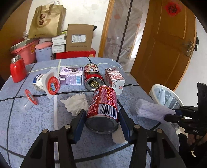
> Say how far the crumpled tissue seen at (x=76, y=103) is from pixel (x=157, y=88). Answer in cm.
38.5 centimetres
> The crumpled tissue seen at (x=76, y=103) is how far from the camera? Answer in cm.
14.6 centimetres
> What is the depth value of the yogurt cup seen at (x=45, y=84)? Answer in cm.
14.7 centimetres
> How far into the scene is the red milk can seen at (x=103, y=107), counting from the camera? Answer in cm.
11.1 centimetres
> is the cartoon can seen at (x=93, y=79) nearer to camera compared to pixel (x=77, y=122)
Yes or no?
no
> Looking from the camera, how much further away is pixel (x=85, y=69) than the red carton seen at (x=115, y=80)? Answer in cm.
4.2 centimetres
